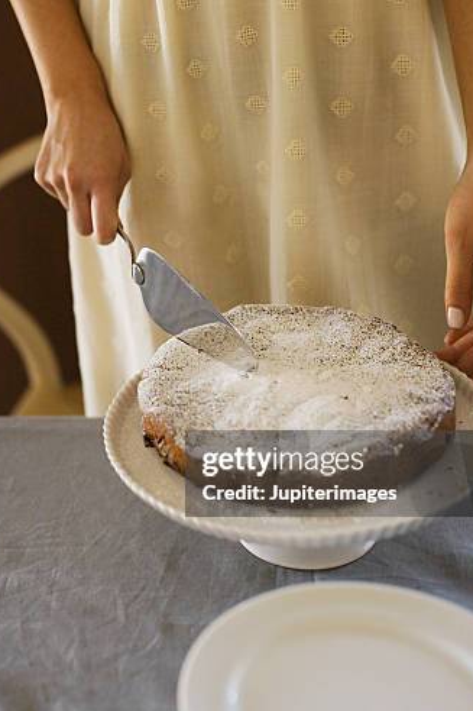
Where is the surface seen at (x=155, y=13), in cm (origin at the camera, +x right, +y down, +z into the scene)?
(-9, -37, 95)

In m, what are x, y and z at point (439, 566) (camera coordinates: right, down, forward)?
(0.15, 0.15, 0.64)

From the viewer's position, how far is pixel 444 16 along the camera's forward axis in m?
0.94

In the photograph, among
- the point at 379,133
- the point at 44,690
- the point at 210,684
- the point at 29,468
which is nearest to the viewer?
the point at 210,684

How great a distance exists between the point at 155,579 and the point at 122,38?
598 millimetres

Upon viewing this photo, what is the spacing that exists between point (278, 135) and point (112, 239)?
219 millimetres

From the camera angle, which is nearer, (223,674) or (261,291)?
(223,674)

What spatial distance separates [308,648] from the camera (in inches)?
18.8

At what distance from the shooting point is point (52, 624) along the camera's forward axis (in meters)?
0.61

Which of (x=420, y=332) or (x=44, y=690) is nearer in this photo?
(x=44, y=690)

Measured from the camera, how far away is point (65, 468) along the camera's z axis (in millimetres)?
777

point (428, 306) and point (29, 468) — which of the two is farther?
point (428, 306)

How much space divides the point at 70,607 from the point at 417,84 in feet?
2.07

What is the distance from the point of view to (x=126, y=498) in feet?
2.42

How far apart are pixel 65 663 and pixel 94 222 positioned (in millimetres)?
437

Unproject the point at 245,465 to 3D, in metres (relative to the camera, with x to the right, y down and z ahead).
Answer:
(0.01, 0.08, 0.62)

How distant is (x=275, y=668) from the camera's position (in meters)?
0.46

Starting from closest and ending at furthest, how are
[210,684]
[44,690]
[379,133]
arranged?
1. [210,684]
2. [44,690]
3. [379,133]

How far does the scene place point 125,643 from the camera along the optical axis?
0.59 meters

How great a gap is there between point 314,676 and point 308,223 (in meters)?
0.58

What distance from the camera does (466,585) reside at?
2.06 feet

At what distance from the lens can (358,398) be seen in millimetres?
653

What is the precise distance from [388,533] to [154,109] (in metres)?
0.60
